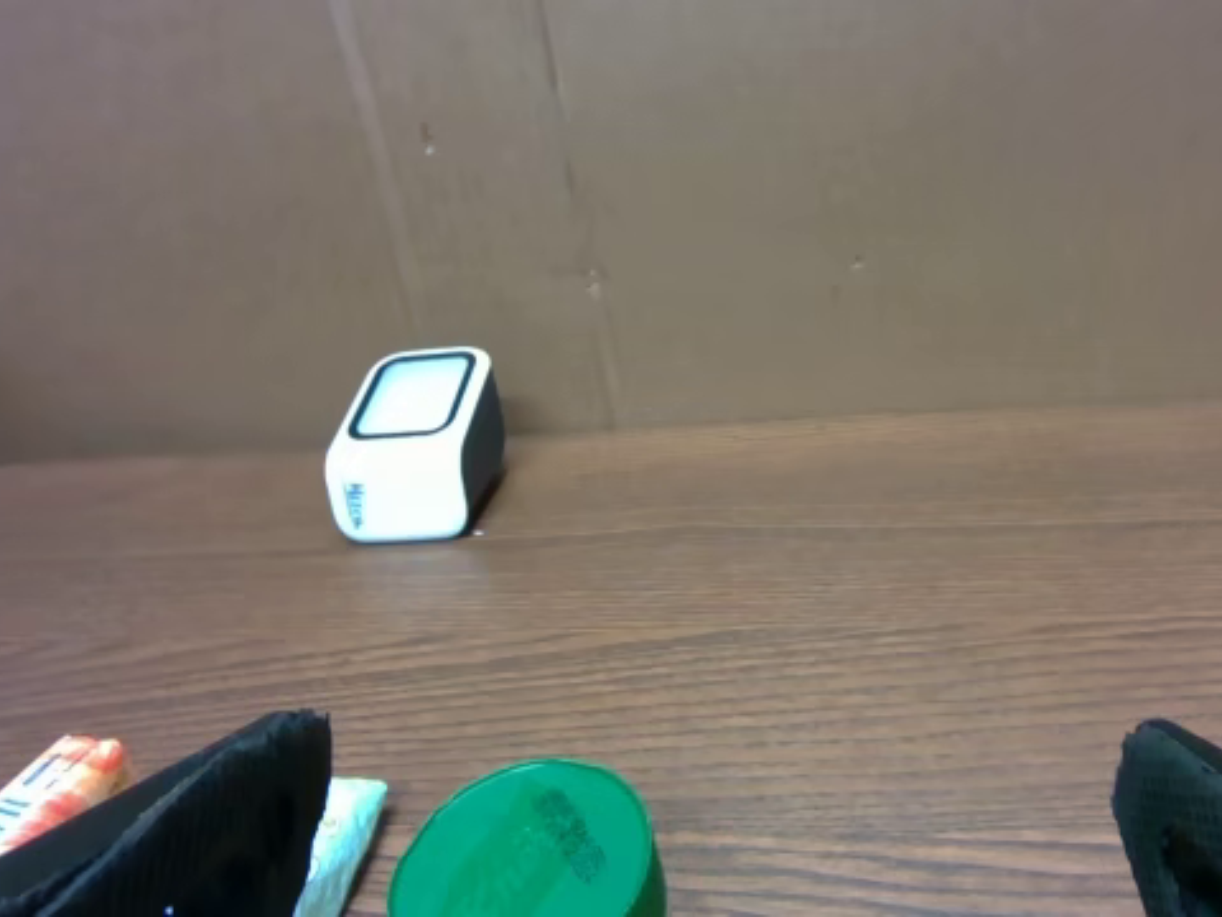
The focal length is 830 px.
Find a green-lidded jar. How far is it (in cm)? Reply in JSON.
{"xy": [533, 849], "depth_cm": 20.7}
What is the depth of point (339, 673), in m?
0.410
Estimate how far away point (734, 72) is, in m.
0.535
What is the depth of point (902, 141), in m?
0.541
